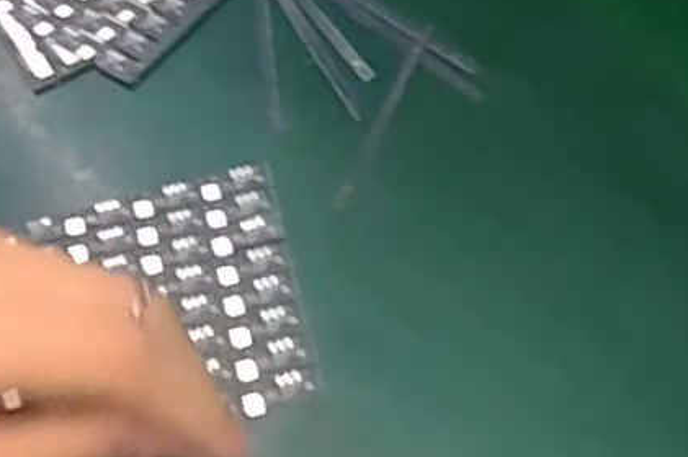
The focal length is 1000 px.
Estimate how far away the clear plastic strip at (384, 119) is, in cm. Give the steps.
Endpoints: (428, 30), (336, 210)
Real size ≈ 7.8 cm
Apparent size = √((428 - 336)² + (210 - 30)²) = 202 px
Distance from the camera = focal length · real size / apparent size = 1000 · 7.8 / 202 = 38.6 cm
